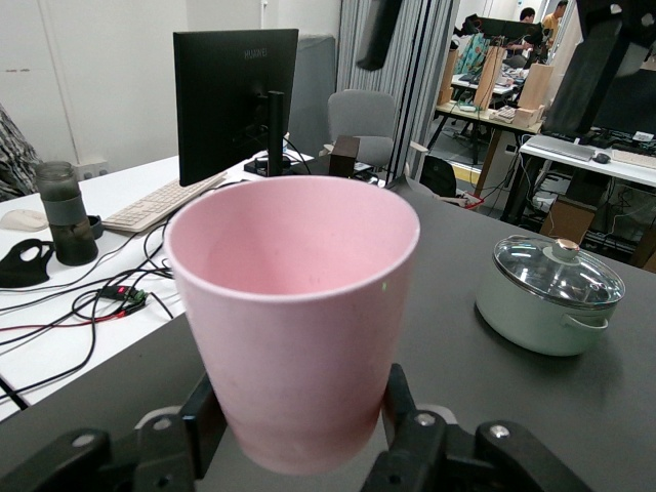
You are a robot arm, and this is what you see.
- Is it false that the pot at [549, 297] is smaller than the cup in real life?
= yes
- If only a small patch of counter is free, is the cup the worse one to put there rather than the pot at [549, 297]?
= no
